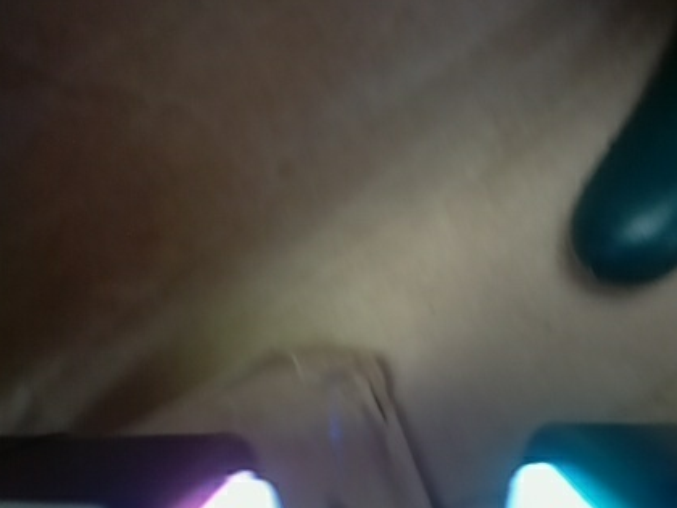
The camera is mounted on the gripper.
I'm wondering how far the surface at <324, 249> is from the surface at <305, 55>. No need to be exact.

4 cm

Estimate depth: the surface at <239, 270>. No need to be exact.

11 cm

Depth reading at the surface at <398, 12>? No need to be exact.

10 cm

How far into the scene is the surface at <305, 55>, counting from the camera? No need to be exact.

10 cm

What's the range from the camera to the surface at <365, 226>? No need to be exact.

11 cm

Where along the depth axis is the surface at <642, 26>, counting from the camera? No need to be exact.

10 cm

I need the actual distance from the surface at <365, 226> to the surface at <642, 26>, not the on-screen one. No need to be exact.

7 cm

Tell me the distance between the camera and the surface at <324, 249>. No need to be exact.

11 cm

